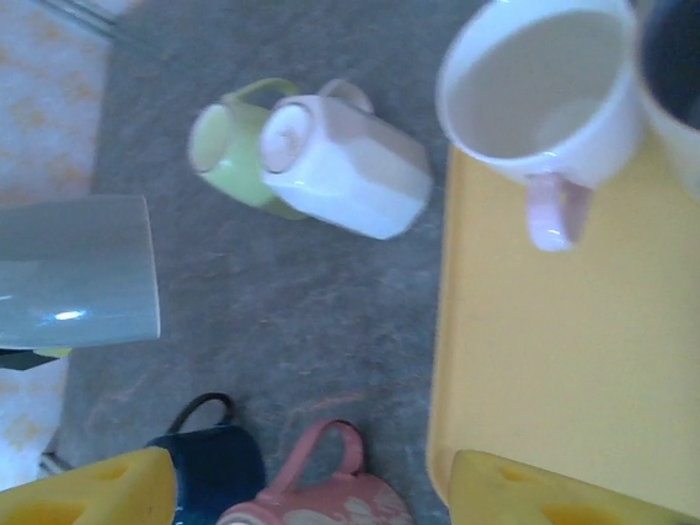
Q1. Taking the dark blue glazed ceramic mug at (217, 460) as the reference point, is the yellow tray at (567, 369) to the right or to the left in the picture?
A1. right

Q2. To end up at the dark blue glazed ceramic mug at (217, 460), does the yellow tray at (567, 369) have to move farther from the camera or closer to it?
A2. farther

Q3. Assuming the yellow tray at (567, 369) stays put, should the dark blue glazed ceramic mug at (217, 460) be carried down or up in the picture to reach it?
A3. up

